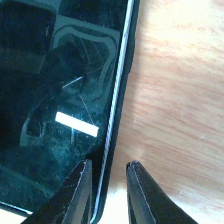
Counting only the direction the gripper points, the case at column 125, row 76 is ahead of the jaw tips by 2.0 cm.
Before approaching the case at column 125, row 76, the arm must first move 0.7 cm to the right and 4.1 cm up.
